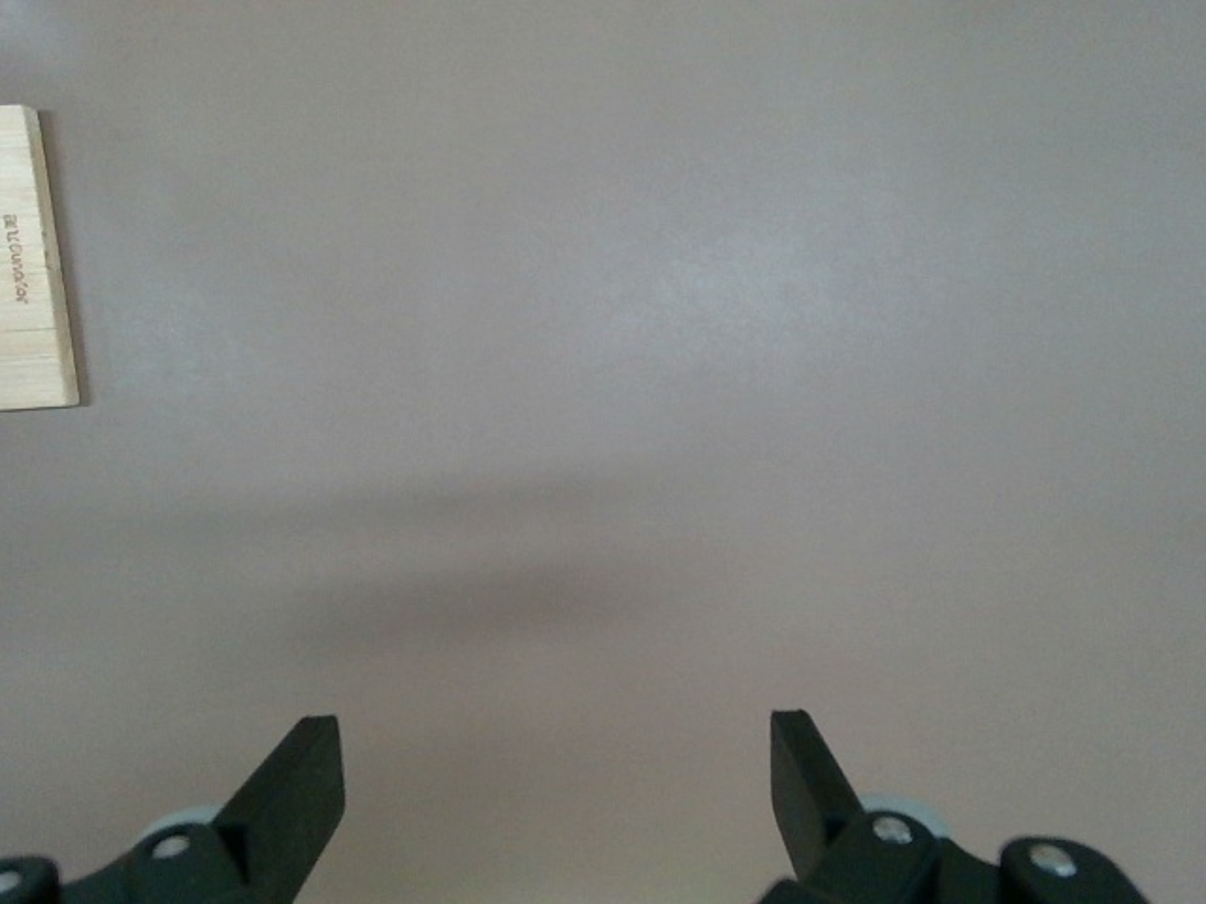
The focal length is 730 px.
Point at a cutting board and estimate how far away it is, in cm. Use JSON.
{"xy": [34, 255], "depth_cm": 58.5}
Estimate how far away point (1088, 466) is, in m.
0.59
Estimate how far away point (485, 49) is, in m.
0.57
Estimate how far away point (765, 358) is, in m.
0.59
